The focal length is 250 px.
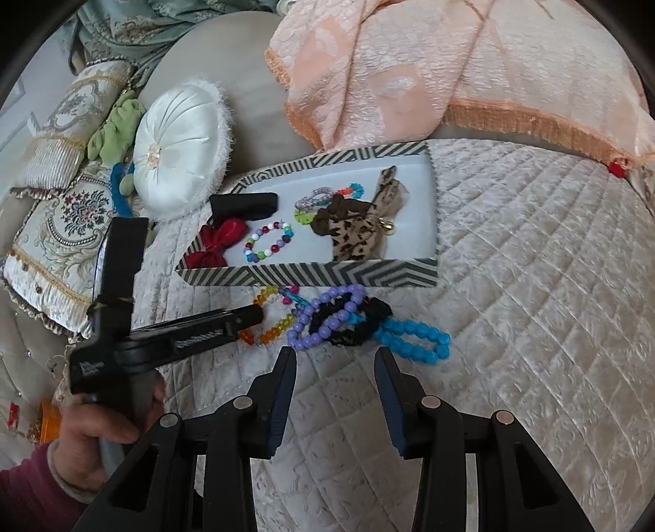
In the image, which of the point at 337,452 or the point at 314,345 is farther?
the point at 314,345

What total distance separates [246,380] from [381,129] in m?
0.444

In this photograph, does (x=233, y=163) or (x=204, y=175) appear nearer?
(x=204, y=175)

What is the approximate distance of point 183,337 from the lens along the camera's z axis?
133 millimetres

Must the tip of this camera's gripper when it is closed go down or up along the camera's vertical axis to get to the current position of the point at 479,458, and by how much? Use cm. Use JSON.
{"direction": "down", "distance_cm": 2.1}

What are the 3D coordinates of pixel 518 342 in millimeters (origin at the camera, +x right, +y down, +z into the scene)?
(139, 38, 145)

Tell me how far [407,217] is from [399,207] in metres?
0.017

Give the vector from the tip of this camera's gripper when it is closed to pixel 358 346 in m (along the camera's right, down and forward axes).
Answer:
(0.021, 0.007, 0.063)

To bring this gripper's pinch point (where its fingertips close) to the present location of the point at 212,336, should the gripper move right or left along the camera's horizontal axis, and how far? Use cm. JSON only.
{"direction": "left", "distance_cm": 7.7}

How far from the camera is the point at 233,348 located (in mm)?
230

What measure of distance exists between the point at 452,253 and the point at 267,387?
0.203m

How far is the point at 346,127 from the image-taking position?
41.4 centimetres

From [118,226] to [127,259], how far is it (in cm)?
2.2

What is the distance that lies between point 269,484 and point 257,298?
0.606 feet

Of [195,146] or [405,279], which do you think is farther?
[195,146]

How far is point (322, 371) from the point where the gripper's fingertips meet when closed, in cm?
6.5

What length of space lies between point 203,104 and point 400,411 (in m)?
0.640

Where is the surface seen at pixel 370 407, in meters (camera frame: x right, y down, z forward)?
(0.028, 0.080, 0.159)

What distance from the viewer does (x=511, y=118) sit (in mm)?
261

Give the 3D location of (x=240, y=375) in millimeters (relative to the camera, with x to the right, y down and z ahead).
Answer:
(-81, 76, 209)

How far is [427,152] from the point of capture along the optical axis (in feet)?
0.941

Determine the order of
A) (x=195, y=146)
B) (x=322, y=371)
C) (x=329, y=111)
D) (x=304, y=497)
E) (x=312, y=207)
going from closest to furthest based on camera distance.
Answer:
(x=304, y=497) < (x=322, y=371) < (x=312, y=207) < (x=329, y=111) < (x=195, y=146)

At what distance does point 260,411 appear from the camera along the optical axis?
7.6 cm

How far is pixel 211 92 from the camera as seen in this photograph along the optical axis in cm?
40.8

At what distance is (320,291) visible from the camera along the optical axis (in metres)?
0.239

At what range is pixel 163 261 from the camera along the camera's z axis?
42.5cm

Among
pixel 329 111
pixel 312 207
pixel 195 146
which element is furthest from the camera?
pixel 195 146
